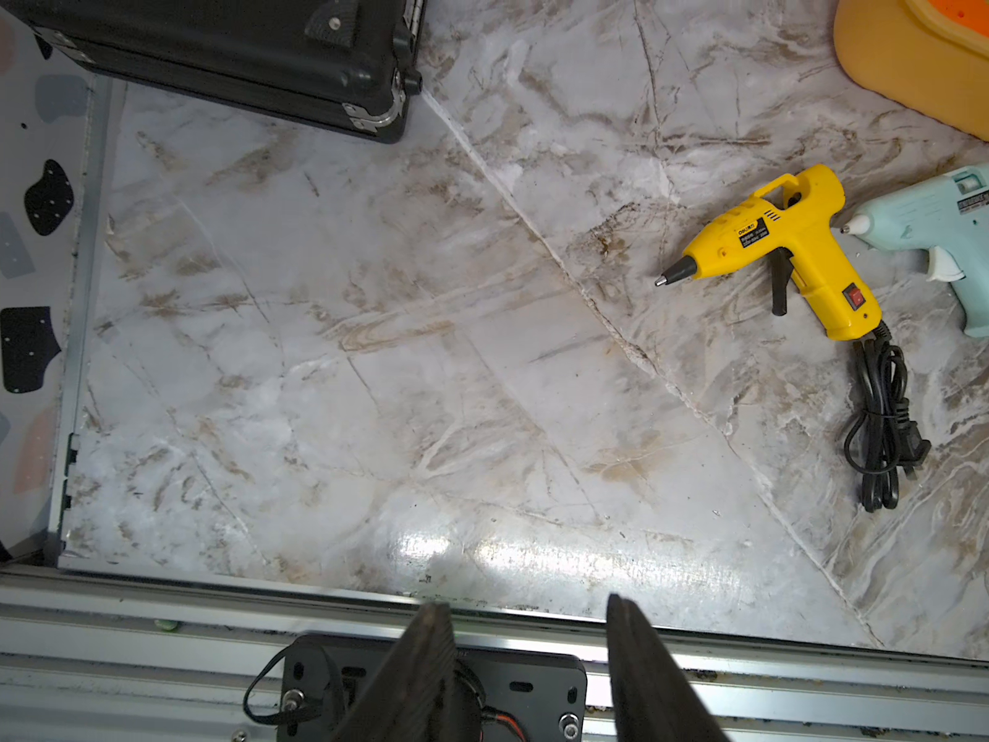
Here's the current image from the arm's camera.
Query: Say whether the black case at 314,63 is less than 10 centimetres from the pincer tips. Answer in JSON.
Result: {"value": false}
Query: Relative to the gripper's current aim, how far over and up or down is the yellow glue gun at 755,230? Answer in cm. Answer in JSON. Use signs: + is right and down.
Result: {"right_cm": 14.3, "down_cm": -5.2}
Query: What depth would a depth sensor at the camera report for the yellow glue gun at 755,230? Answer in cm. Answer in JSON.
Result: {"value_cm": 26.5}
Query: Determine the lateral and vertical displacement of the end effector required to align it with the teal glue gun at 936,217 in the tool frame. Answer in cm. Answer in JSON. Positive means right and down.
Result: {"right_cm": 26.7, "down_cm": -5.8}
